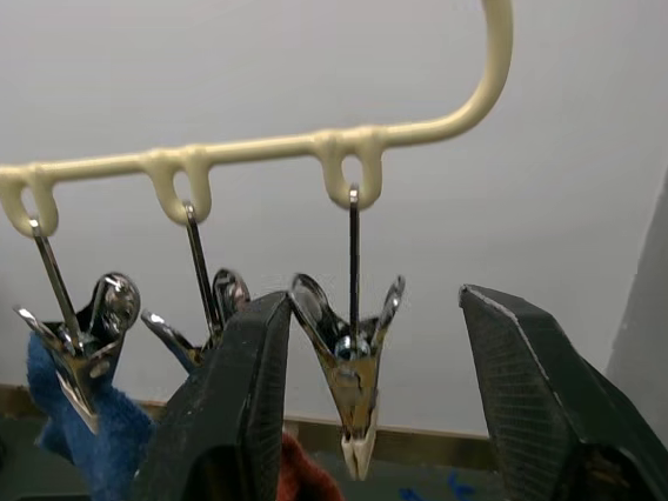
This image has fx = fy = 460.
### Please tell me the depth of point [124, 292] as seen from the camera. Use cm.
18.0 cm.

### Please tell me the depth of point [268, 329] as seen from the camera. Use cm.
8.0 cm.

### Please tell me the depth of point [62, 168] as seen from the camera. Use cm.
16.1 cm.

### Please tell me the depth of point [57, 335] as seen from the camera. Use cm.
17.5 cm.

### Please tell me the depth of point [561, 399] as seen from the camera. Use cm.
6.4 cm.

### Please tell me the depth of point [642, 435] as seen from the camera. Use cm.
6.0 cm.

